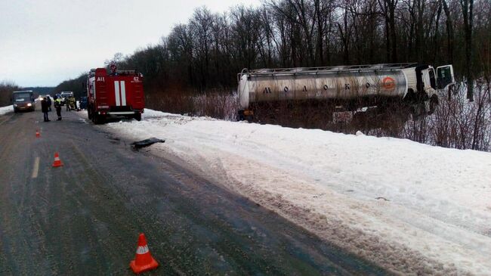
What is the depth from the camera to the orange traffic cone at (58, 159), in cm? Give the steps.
Opposite edges: (57, 152), (55, 167)
True span across the view ~ 37.8 cm
Apparent span = sqrt((57 - 55)**2 + (167 - 152)**2) = 15 px
Focal length ~ 370 px
Distance = focal length * true span / apparent span = 370 * 37.8 / 15 = 932.4 cm
